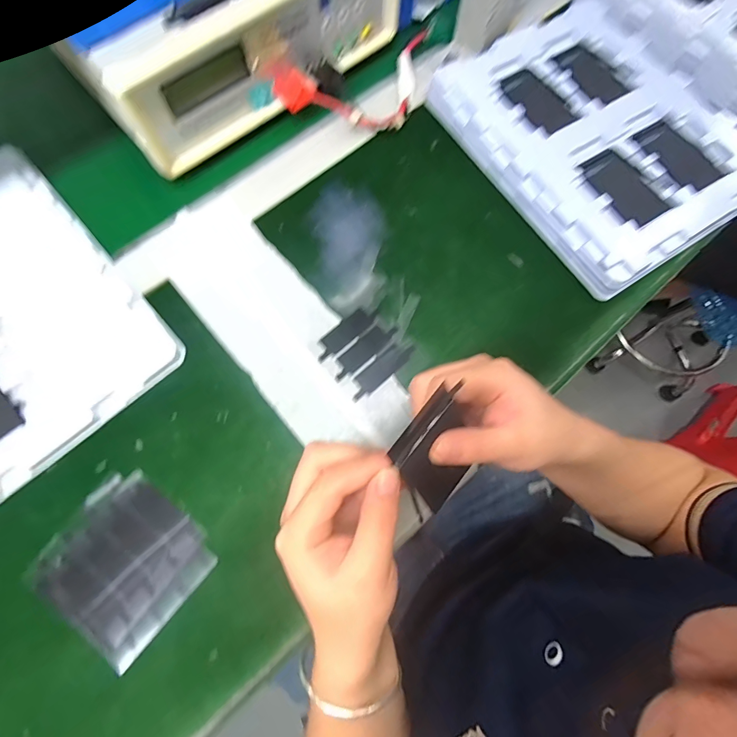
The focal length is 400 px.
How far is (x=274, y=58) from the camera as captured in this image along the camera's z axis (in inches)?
14.14

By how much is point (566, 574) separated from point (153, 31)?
20.50 inches

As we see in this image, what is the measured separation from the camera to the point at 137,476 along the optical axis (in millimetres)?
307

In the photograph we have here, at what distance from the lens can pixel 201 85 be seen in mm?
336

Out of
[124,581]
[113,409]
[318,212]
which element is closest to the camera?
[124,581]

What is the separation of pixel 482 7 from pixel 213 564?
0.558 metres

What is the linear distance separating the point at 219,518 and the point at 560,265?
0.365 meters

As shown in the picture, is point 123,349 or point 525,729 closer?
point 525,729

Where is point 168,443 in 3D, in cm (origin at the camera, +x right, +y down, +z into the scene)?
(-15.8, 5.9, 31.5)

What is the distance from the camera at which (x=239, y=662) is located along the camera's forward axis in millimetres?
275

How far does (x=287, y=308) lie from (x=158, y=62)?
20.5 cm

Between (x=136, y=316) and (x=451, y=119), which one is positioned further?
(x=451, y=119)

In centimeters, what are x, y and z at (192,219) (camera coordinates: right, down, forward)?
(-16.6, -14.0, 37.7)

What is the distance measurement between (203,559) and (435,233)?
335 millimetres

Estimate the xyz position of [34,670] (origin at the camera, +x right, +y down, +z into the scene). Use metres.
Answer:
(-0.235, 0.212, 0.281)

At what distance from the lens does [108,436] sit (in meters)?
0.315

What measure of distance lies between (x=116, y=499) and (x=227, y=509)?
84 millimetres

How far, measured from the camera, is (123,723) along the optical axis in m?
0.266

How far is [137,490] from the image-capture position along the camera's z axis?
1.000ft

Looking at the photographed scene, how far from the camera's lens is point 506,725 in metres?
0.223

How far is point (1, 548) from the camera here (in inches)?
11.56

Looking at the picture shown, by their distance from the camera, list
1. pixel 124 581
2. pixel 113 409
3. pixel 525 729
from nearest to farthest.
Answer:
pixel 525 729 < pixel 124 581 < pixel 113 409
